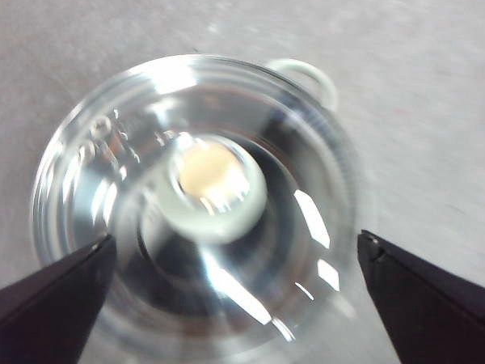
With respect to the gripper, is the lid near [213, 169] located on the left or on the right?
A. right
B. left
B
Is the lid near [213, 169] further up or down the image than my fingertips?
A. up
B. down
A
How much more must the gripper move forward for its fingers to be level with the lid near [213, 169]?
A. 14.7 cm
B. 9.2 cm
B
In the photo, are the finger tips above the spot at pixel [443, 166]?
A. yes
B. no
B
